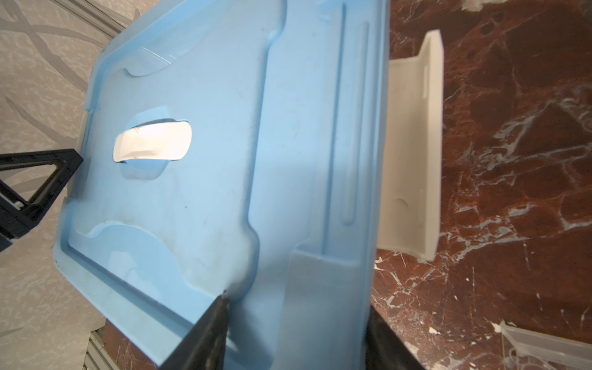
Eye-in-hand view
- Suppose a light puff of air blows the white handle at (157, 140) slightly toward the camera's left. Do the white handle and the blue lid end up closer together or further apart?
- further apart
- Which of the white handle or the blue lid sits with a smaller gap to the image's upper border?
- the white handle
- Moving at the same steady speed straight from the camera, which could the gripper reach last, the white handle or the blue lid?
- the white handle
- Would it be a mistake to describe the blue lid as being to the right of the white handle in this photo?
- no
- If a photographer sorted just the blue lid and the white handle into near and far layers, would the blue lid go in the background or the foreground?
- the foreground
